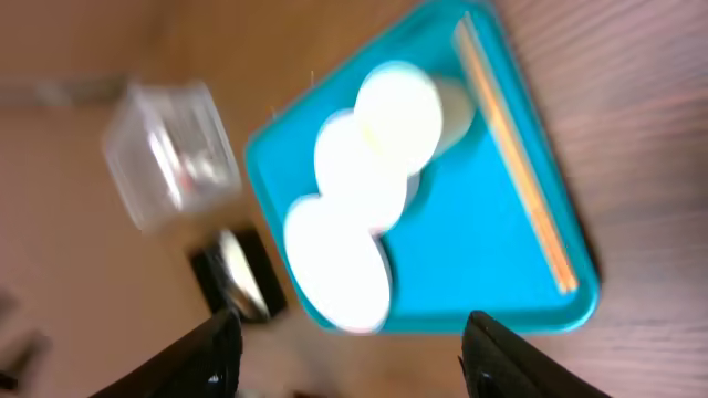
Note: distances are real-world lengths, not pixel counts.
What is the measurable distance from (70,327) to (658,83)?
106.8 cm

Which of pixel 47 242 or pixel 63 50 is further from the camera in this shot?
pixel 47 242

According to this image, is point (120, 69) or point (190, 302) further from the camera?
point (190, 302)

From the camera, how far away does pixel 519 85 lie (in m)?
0.280

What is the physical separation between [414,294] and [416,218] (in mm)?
98

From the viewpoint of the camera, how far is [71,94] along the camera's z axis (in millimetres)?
859

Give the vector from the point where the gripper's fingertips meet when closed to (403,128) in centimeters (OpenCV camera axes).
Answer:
(3.9, -8.6, 17.4)

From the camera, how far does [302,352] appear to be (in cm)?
64.8

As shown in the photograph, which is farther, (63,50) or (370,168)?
(63,50)

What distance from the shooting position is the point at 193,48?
1.973 feet

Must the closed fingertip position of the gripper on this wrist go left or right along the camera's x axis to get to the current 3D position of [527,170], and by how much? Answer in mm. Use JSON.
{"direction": "right", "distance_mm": 142}

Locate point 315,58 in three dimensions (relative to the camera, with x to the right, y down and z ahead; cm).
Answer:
(-4.1, -16.4, 42.1)

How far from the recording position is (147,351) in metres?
0.903

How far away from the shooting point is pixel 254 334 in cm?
76.9

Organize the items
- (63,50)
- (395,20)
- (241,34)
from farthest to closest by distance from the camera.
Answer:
(63,50)
(241,34)
(395,20)

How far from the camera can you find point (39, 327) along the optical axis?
75.8 cm

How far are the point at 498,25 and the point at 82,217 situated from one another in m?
0.947

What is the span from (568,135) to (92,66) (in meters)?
0.893

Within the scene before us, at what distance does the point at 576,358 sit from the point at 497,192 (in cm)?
16.3

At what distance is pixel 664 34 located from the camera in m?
0.220

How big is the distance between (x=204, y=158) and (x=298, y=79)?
9.56 inches

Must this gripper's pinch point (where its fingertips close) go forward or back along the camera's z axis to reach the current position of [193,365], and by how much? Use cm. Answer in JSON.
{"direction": "back", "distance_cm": 2.7}

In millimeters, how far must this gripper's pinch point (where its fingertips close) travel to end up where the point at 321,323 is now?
498

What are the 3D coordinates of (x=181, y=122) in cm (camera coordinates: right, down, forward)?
(-27.4, -12.2, 58.0)

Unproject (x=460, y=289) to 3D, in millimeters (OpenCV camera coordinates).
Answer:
(115, 96, 374)

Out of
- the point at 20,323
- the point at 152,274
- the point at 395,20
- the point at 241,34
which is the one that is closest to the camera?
the point at 395,20

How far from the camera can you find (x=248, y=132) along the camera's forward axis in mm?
558
